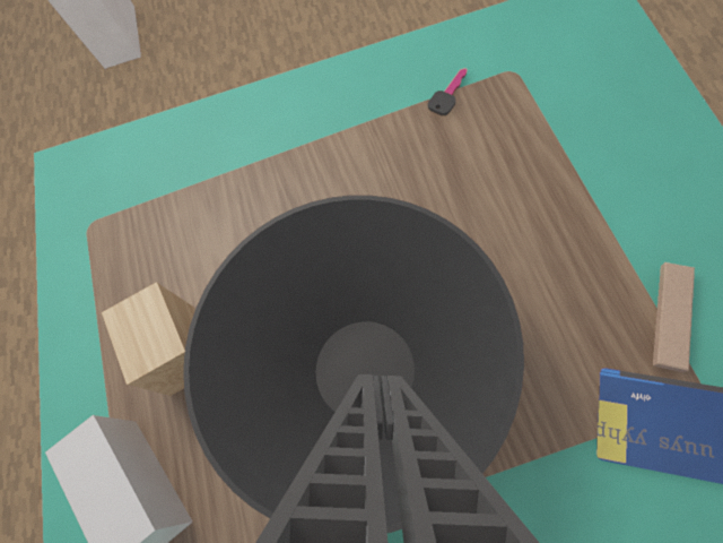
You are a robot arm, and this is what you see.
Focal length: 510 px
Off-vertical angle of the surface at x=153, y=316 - 90 degrees
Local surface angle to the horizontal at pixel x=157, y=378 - 90 degrees
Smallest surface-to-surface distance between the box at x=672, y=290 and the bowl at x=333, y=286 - 11 centimeters
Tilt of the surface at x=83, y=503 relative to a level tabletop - 0 degrees
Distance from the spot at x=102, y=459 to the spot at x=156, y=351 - 7 centimeters
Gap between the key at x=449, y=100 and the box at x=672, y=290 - 18 centimeters
